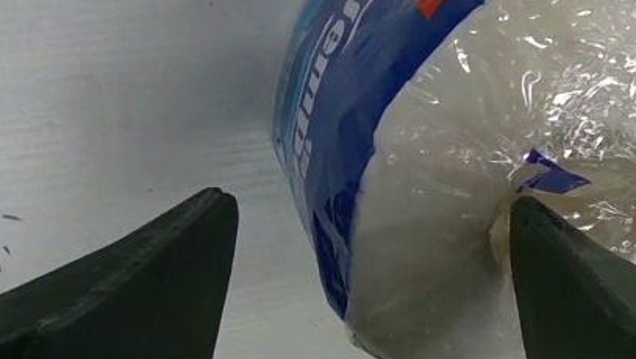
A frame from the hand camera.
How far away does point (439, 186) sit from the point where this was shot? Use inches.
roughly 5.0 in
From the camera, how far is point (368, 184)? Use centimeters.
roughly 12.5 cm
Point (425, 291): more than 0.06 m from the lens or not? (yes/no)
yes
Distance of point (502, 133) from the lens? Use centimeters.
roughly 12.5 cm
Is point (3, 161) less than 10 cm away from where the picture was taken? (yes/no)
no
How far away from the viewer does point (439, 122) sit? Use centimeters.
roughly 12.3 cm
